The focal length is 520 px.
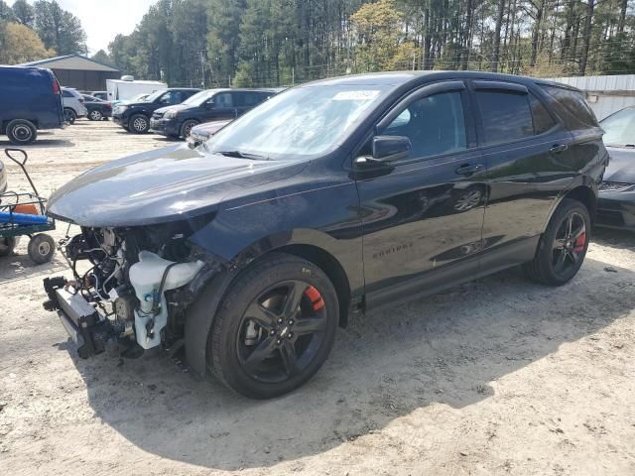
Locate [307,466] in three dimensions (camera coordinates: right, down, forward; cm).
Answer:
(-5, 111, 255)

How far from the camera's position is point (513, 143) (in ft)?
13.8

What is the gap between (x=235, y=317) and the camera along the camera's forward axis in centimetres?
279

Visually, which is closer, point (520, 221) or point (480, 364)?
point (480, 364)

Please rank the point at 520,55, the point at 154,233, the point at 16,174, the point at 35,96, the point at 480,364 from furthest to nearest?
the point at 520,55
the point at 35,96
the point at 16,174
the point at 480,364
the point at 154,233

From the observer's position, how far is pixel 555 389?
325 centimetres

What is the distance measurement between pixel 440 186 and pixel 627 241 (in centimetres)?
422

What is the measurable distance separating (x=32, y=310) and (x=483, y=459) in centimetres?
356

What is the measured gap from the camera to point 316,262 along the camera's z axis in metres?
3.23

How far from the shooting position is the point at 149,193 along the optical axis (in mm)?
2844

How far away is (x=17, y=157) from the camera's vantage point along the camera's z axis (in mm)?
12641

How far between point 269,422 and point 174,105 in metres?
17.6

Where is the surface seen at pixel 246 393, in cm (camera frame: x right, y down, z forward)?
(-40, 88, 296)

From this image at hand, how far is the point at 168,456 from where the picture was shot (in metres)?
2.62

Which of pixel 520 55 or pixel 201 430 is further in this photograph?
pixel 520 55

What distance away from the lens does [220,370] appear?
2.84 m

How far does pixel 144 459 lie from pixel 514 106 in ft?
12.3

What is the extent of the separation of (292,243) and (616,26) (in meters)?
29.0

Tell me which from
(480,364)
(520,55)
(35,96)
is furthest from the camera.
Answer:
(520,55)

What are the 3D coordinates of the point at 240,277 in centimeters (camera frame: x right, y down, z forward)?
(-41, 21, 281)

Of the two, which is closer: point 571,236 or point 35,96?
point 571,236

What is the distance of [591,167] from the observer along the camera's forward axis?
4.91 m

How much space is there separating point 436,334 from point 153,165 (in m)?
2.39
